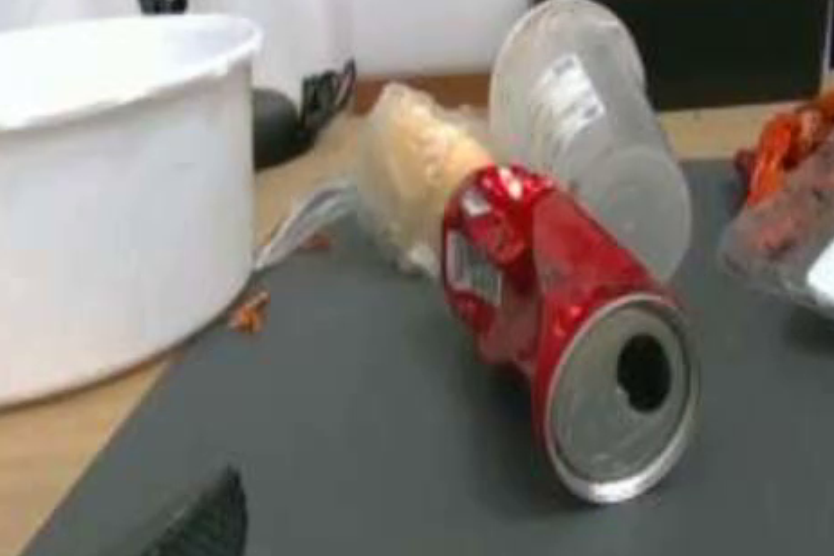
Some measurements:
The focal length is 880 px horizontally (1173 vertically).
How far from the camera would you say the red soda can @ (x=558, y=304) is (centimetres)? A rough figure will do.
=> 26 centimetres.
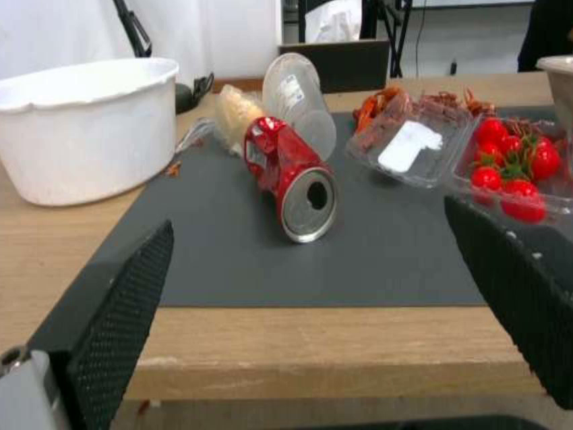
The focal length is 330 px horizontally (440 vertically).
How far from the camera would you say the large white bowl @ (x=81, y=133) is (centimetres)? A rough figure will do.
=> 33 centimetres.
